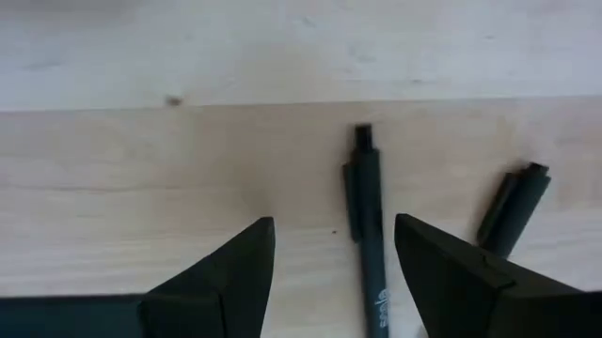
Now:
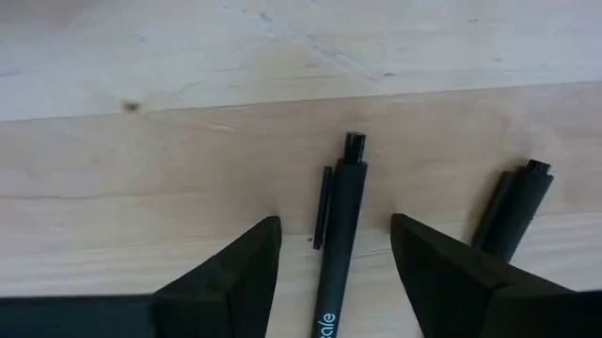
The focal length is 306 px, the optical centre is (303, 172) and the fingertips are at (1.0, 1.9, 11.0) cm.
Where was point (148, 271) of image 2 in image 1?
[168, 264]
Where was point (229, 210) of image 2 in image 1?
[249, 205]
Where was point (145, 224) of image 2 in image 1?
[171, 217]
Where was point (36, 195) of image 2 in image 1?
[69, 186]
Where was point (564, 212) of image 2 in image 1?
[562, 211]
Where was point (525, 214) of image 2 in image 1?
[525, 210]
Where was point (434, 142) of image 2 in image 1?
[447, 145]
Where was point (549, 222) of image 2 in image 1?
[548, 219]
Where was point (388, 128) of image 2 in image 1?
[407, 131]
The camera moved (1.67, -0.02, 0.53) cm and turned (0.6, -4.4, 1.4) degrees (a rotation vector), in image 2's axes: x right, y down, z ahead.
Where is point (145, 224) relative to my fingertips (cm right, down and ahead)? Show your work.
In image 1: (171, 217)
Lens distortion: small
Corrected for the turn = (171, 217) rotated by (-0.6, 4.4, -1.4) degrees = (199, 222)
Parallax in x = 199 - 145 = 54 px
Pixels from centre = 199 - 303 = -104 px
Depth = (focal length × move right - pixels from centre × move ahead) / parallax = (306 × 1.67 - (-104) × 0.53) / 54 = (511.02 - (-55.12)) / 54 = 566.14 / 54 = 10.5 cm
Right of the camera = (x - centre x) × depth / focal length = (145 - 303) × 10.5 / 306 = -5.4 cm
Down from the camera = (y - centre y) × depth / focal length = (224 - 172) × 10.5 / 306 = 1.8 cm
From the fingertips = (right, down, depth) - fingertips = (-5.4, 1.8, 10.5) - (1.0, 1.9, 11.0) = (-6.4, -0.1, -0.5) cm
Between the fingers? no
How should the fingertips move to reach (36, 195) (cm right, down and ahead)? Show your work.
In image 1: (69, 186)
Lens distortion: small
Corrected for the turn = (69, 186) rotated by (-0.6, 4.4, -1.4) degrees = (105, 194)
Parallax in x = 105 - 36 = 69 px
Pixels from centre = 105 - 303 = -198 px
Depth = (focal length × move right - pixels from centre × move ahead) / parallax = (306 × 1.67 - (-198) × 0.53) / 69 = (511.02 - (-104.94)) / 69 = 615.96 / 69 = 8.9 cm
Right of the camera = (x - centre x) × depth / focal length = (36 - 303) × 8.9 / 306 = -7.8 cm
Down from the camera = (y - centre y) × depth / focal length = (195 - 172) × 8.9 / 306 = 0.7 cm
From the fingertips = (right, down, depth) - fingertips = (-7.8, 0.7, 8.9) - (1.0, 1.9, 11.0) = (-8.8, -1.2, -2.1) cm
Between the fingers? no
